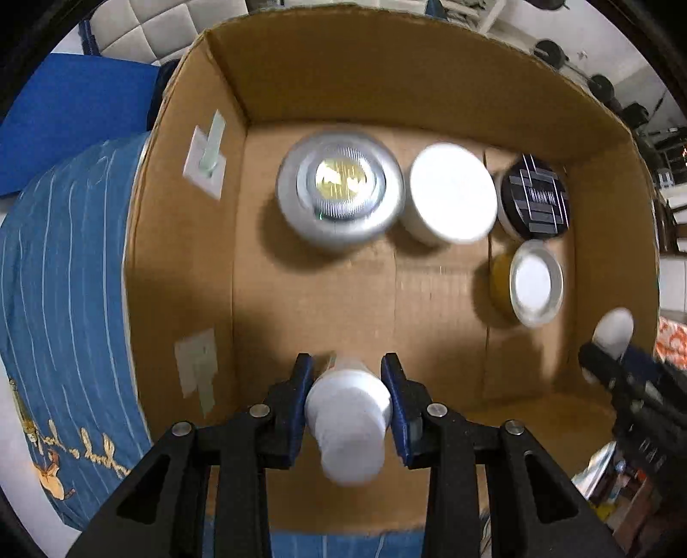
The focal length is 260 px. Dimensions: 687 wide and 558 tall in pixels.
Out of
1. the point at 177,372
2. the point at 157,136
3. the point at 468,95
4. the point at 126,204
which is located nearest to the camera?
the point at 157,136

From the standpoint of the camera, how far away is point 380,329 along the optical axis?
0.616 ft

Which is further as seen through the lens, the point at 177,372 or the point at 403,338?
the point at 403,338

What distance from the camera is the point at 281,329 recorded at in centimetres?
18.4

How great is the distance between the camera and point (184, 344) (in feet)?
0.397

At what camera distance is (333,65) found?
0.119 m

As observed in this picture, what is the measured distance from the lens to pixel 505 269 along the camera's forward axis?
0.164m

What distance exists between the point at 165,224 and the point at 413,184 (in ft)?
0.453

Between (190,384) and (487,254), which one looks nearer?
(190,384)

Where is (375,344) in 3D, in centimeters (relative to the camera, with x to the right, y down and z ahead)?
(2.2, 3.9, 18.8)

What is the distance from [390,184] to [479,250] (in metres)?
0.106

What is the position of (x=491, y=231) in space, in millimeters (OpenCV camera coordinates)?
(119, -47, 187)

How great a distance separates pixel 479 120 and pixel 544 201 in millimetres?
82

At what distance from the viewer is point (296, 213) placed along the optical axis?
0.128 meters

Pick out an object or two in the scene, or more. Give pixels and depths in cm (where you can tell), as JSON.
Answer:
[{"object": "silver tin", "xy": [339, 189], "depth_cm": 12.7}, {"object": "white bottle", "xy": [349, 423], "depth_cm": 7.1}, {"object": "blue cloth", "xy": [65, 275]}, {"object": "black round case", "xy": [535, 198], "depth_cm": 15.6}, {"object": "cardboard box", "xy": [326, 77], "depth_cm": 13.1}, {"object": "silver lid", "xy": [535, 283], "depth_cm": 16.5}]

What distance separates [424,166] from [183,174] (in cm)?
13.9

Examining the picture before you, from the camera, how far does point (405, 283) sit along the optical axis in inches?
7.37

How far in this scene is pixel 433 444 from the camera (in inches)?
2.63
